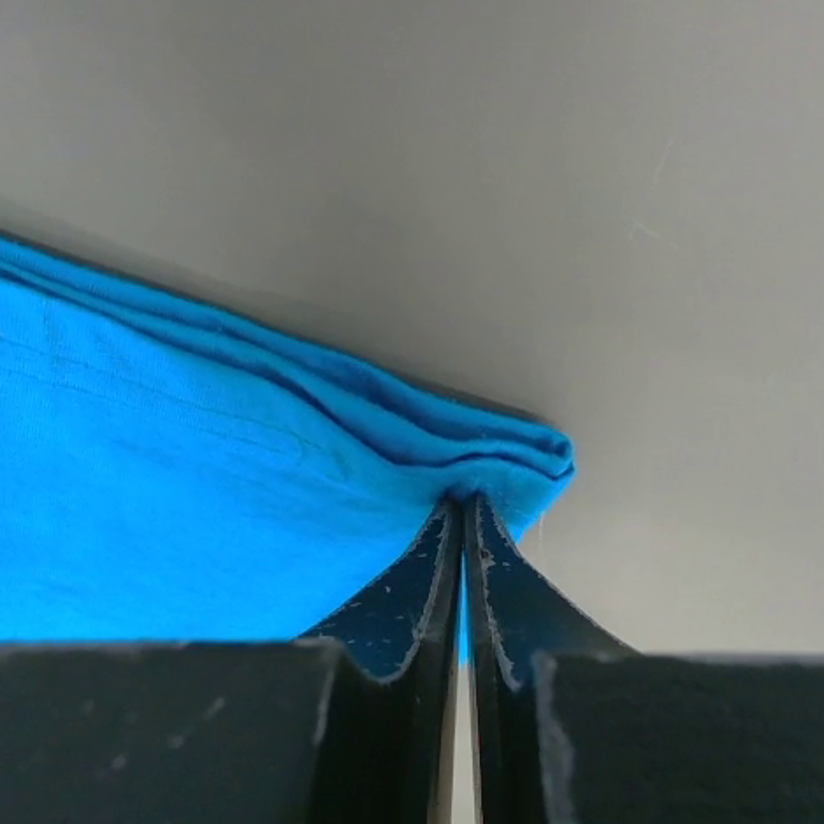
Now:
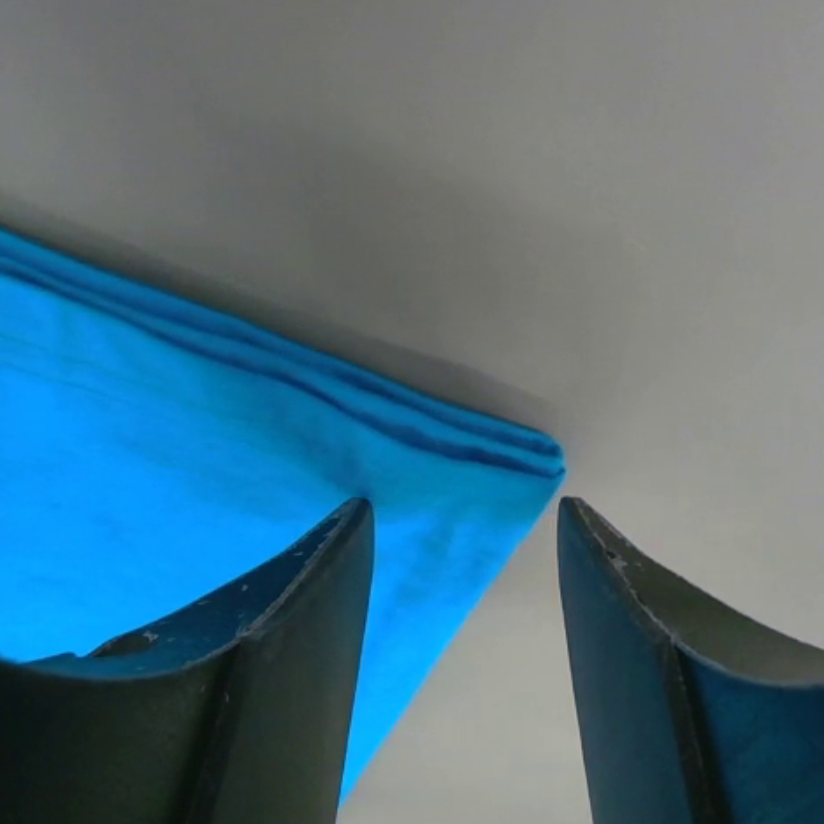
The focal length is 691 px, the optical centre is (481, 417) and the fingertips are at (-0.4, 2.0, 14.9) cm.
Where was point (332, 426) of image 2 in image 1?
[322, 430]
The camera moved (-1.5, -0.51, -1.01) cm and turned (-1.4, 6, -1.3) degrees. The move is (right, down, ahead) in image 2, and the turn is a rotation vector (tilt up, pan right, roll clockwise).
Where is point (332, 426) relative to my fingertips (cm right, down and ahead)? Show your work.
Same point in image 1: (322, 430)
Lens distortion: small
Corrected for the turn = (322, 430) rotated by (1.4, -6, 1.3) degrees = (244, 409)
Parallax in x = 244 − 332 = -88 px
Pixels from centre = 244 − 481 = -237 px
Depth = (focal length × move right − pixels from centre × move ahead) / parallax = (691 × (-1.5) − (-237) × (-1.01)) / (-88) = (-1036.5 − 239.37) / (-88) = -1275.87 / (-88) = 14.5 cm
Right of the camera = (x − centre x) × depth / focal length = (332 − 481) × 14.5 / 691 = -3.1 cm
Down from the camera = (y − centre y) × depth / focal length = (426 − 417) × 14.5 / 691 = 0.2 cm
Offset = (right, down, depth) − fingertips = (-3.1, 0.2, 14.5) − (-0.4, 2.0, 14.9) = (-2.7, -1.8, -0.4) cm
Is that point where the fingertips would close? maybe
